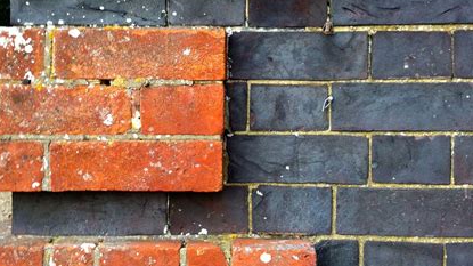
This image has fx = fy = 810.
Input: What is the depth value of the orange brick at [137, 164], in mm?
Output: 1036 mm from the camera.
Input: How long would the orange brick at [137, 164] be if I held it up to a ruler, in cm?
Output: It's about 22.0 cm long.
